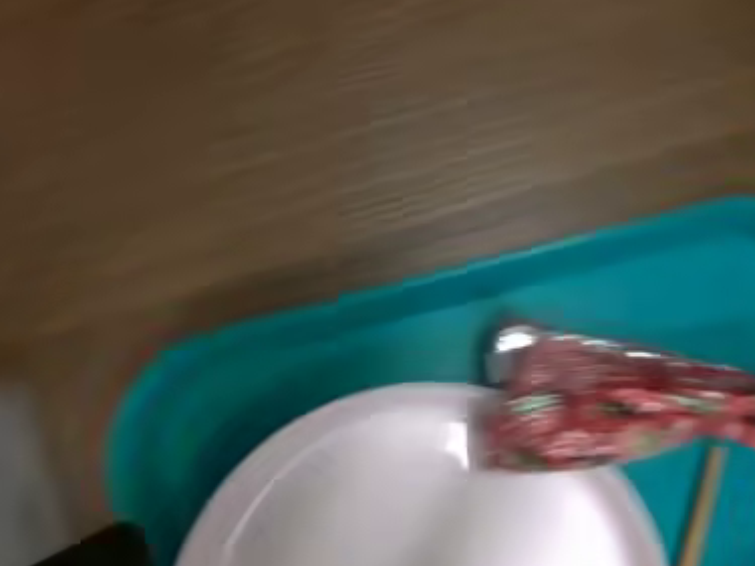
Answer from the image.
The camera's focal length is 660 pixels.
Query: Poking the red wrapper near (629, 401) so it moves toward the image's vertical centre line: left or right side?
Result: right
Query: If this photo were printed on thin paper and viewed from the printed side, on which side would the red wrapper near (629, 401) be: right or left?
Result: right
